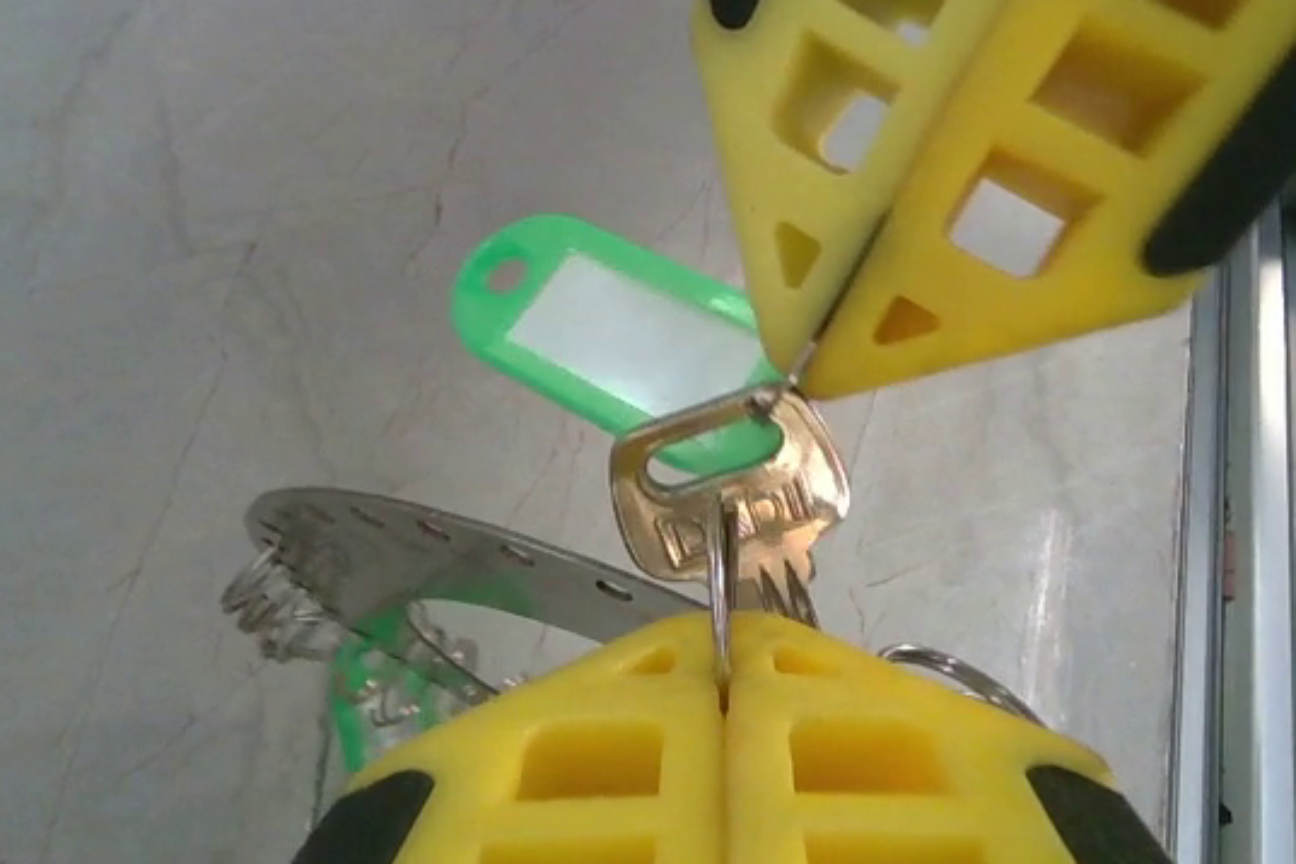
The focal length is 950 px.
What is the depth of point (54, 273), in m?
0.265
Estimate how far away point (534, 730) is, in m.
0.070
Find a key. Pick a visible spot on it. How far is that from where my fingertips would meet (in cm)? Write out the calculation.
Where the fingertips would meet: at (725, 670), depth ~ 9.3 cm
Key: at (787, 500), depth ~ 10.1 cm
Forward = object depth - fingertip depth = 10.1 - 9.3 = 0.8 cm
Right of the fingertips ~ 0.7 cm
Down from the fingertips ~ -1.5 cm
Distance = sqrt(forward**2 + right**2 + down**2) = sqrt(0.8**2 + 0.7**2 + (-1.5)**2) = 1.8 cm
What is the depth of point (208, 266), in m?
0.272
